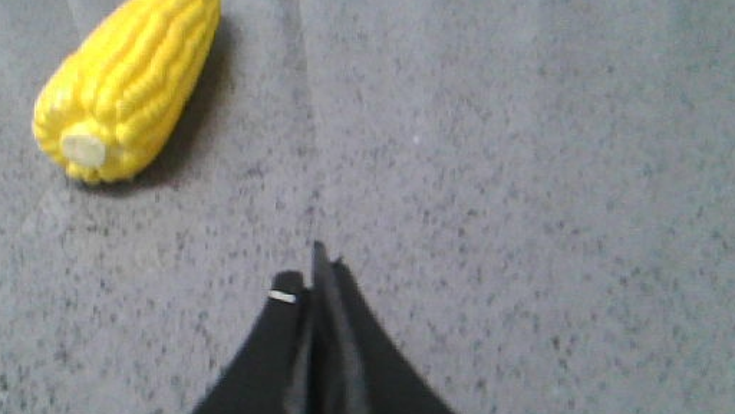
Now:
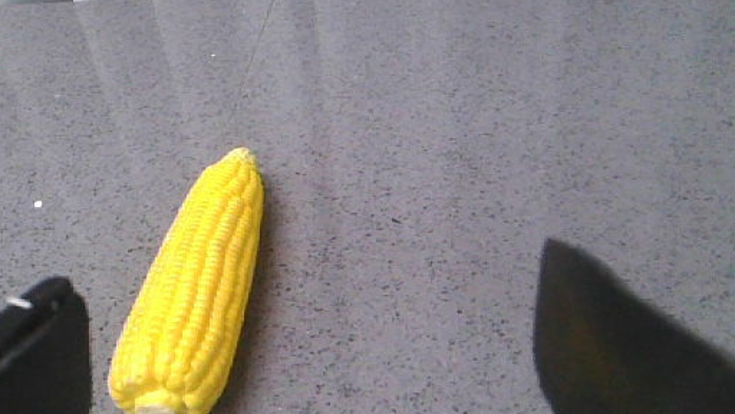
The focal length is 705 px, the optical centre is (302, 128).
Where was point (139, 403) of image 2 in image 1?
[65, 134]
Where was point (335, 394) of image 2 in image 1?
[288, 154]
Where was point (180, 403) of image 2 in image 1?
[111, 138]
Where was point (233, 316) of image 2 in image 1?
[177, 74]
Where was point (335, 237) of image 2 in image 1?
[296, 50]
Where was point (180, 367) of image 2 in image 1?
[110, 93]
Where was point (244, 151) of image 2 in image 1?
out of view
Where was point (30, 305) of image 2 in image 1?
on the gripper
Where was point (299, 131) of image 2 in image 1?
out of view
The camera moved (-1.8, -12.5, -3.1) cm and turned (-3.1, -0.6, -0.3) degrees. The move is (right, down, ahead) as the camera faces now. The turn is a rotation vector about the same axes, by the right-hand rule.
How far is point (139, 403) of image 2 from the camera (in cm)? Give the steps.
In image 1: (65, 134)
Lens distortion: small
With the camera's turn undone = (65, 134) rotated by (3.1, 0.6, 0.3) degrees = (73, 95)
Parallax in y = 95 − 403 = -308 px
Pixels from centre = 95 − 128 = -33 px
Depth = (focal length × move down − pixels from centre × move ahead) / parallax = (705 × (-12.5) − (-33) × (-3.1)) / (-308) = (-8812.5 − 102.3) / (-308) = -8914.8 / (-308) = 28.9 cm
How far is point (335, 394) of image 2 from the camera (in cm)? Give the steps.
In image 1: (288, 154)
Lens distortion: small
With the camera's turn undone = (288, 154) rotated by (3.1, 0.6, 0.3) degrees = (295, 116)
Parallax in y = 116 − 394 = -278 px
Pixels from centre = 116 − 128 = -12 px
Depth = (focal length × move down − pixels from centre × move ahead) / parallax = (705 × (-12.5) − (-12) × (-3.1)) / (-278) = (-8812.5 − 37.2) / (-278) = -8849.7 / (-278) = 31.8 cm
